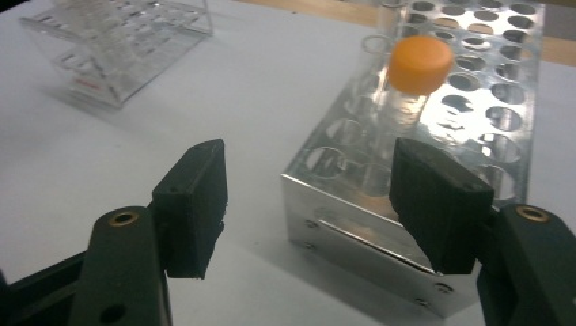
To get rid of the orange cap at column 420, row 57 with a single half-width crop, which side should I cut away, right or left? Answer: right
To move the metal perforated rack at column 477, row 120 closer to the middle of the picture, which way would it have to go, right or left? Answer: left
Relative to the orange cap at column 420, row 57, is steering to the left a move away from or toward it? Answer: away from
